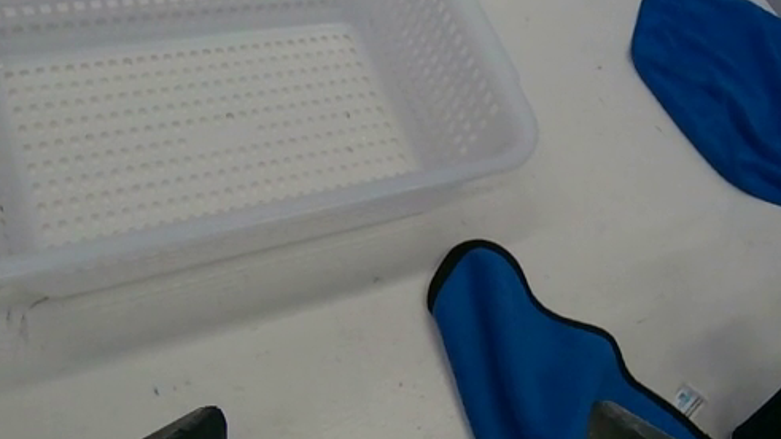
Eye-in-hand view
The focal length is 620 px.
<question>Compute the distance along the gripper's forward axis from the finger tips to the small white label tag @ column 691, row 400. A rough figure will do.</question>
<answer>I'd say 7 inches.</answer>
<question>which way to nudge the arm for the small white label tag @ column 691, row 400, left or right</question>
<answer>Hmm, right.</answer>
